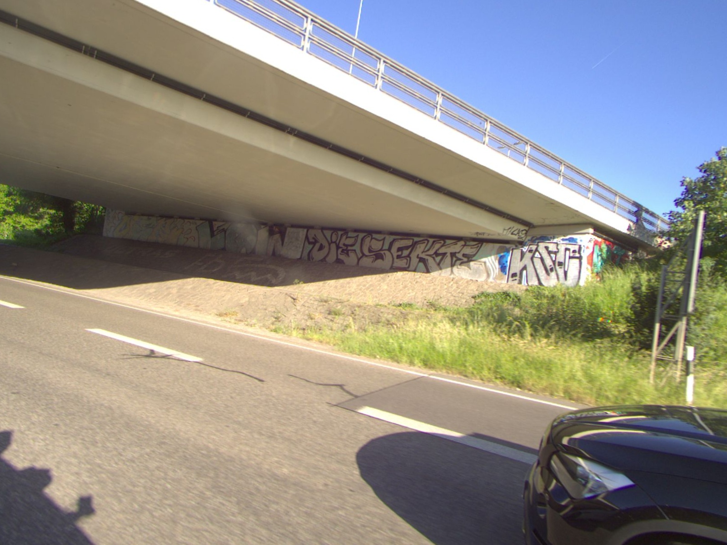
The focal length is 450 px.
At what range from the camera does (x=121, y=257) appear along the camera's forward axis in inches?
1155

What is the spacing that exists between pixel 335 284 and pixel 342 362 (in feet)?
41.8

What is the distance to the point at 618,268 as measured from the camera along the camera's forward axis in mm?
20619

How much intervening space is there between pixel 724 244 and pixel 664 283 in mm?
9644

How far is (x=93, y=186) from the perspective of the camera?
2355 cm

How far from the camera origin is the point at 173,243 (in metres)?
31.1

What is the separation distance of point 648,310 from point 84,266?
25410 millimetres

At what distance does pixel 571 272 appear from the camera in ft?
63.0

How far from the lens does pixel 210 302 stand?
17660 mm

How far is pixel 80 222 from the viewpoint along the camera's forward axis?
135 ft

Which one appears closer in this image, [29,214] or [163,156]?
[163,156]

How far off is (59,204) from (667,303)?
4297cm

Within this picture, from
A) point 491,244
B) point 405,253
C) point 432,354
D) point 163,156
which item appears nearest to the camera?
point 432,354

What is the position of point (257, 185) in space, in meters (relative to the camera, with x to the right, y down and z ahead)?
(-4.12, -3.23, 17.36)

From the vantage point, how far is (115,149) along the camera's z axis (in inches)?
599

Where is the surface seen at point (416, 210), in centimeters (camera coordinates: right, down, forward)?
(201, -228, 1734)

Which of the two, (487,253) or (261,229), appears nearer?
(487,253)

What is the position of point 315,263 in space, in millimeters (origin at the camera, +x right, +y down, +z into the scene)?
(-2578, -466, 23932)

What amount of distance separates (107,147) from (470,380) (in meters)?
14.0

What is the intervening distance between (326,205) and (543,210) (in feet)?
28.4

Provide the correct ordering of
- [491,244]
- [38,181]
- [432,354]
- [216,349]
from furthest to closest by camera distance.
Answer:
[38,181] → [491,244] → [432,354] → [216,349]

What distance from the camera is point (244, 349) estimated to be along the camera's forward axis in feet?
28.4

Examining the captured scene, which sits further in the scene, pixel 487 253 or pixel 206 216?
pixel 206 216
